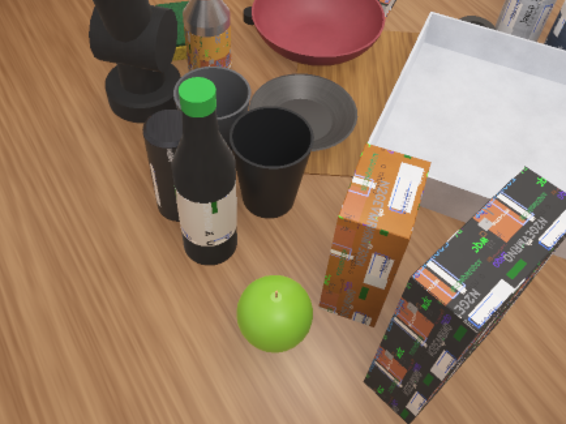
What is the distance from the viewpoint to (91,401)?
0.564 m

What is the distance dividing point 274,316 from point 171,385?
0.124m

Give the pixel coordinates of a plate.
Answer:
[313, 103]

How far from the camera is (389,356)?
0.514 meters

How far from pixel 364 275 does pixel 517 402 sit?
7.83 inches

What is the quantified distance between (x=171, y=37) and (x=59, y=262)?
298 millimetres

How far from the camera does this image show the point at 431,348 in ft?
1.491

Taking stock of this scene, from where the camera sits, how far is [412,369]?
496mm

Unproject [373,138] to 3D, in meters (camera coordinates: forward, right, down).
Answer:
(0.709, 0.107, -0.087)

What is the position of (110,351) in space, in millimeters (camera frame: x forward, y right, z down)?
(593, -171, 138)

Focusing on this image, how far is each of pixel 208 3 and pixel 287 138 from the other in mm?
206

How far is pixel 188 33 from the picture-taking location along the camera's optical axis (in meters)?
0.758

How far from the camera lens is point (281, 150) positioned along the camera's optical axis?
27.26 inches

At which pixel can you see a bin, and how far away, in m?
(514, 121), 0.799 m

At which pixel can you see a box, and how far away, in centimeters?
[468,290], 41.4 centimeters

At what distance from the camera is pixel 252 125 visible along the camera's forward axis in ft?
2.166

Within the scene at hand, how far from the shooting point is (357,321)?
62.3 centimetres
